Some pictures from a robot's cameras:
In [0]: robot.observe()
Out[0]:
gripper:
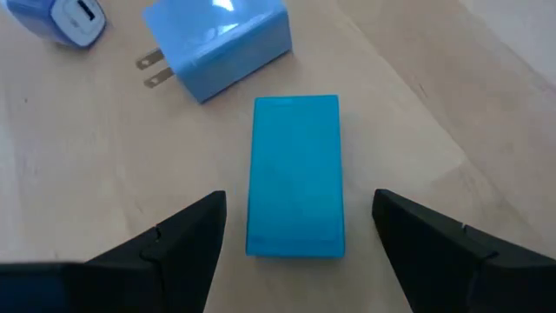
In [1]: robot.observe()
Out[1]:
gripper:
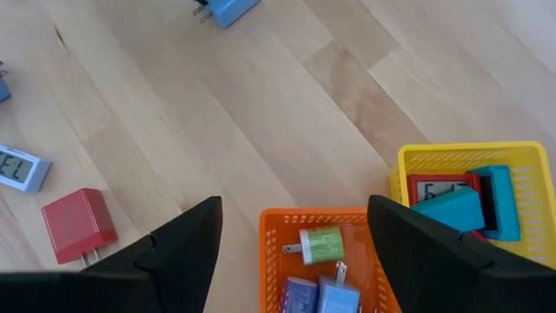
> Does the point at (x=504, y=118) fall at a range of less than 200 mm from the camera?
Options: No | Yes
No
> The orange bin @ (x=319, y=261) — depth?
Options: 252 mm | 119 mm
252 mm
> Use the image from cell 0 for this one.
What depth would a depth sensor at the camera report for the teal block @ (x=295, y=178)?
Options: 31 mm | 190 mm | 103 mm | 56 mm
103 mm
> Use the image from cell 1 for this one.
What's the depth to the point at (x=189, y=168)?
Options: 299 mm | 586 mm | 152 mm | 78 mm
299 mm
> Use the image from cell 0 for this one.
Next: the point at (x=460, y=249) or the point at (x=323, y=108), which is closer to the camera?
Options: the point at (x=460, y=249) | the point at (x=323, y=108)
the point at (x=460, y=249)
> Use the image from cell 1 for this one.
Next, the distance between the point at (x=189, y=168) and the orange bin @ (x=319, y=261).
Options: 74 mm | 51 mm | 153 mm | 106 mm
153 mm
